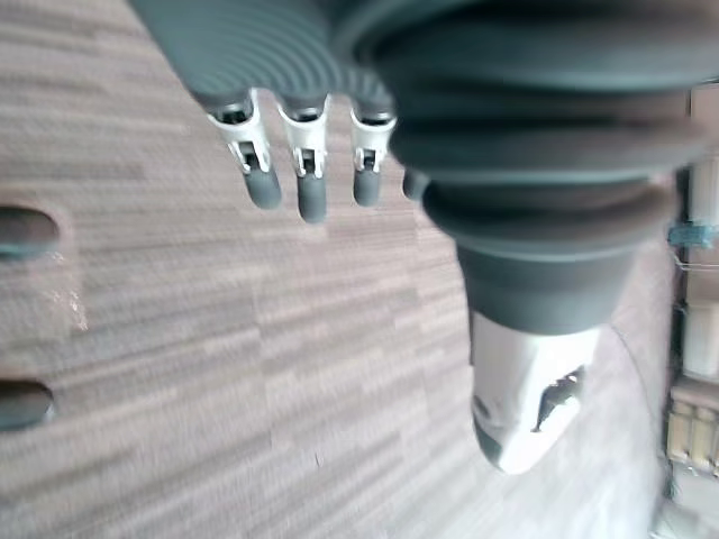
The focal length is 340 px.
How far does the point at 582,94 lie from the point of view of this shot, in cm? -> The point at 582,94 sits about 5.0 centimeters away.
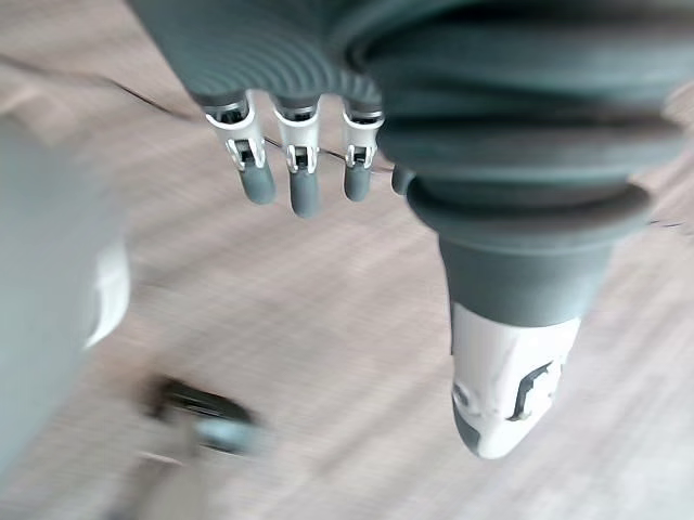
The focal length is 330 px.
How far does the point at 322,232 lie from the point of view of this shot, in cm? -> The point at 322,232 sits about 64.8 centimeters away.
